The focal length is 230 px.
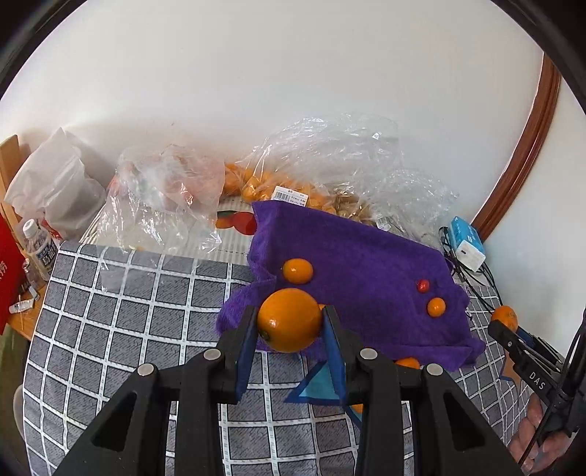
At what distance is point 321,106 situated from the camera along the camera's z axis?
343 mm

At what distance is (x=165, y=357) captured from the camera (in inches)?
7.04

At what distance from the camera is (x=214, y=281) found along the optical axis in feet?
0.81

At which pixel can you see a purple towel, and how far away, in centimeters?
(359, 256), 34.4 centimeters

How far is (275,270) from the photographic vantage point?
26.0 cm

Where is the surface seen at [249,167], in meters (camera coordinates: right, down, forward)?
(-0.066, -0.145, 0.354)

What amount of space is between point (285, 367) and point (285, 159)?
31.7 cm

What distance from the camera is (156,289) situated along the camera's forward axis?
21.9cm

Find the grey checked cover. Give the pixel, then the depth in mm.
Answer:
(128, 311), 193 mm

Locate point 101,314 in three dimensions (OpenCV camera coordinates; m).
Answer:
(-0.207, 0.066, 0.177)

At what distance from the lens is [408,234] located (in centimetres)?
39.0

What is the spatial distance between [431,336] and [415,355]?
0.08 metres

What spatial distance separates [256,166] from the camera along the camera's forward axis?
354 millimetres

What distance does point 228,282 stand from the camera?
0.25 m

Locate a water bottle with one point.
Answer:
[37, 241]

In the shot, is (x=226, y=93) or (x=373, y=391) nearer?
(x=373, y=391)

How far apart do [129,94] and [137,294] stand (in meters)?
0.39

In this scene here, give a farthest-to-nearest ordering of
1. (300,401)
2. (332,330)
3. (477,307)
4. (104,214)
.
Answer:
(477,307) → (104,214) → (300,401) → (332,330)

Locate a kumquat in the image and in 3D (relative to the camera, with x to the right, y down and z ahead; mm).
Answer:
(297,271), at (10, 19, 261)

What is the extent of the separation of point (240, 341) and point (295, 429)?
0.15 meters

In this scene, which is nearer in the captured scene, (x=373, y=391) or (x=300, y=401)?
(x=373, y=391)

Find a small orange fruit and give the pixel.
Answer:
(436, 307)

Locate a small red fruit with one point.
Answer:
(423, 286)
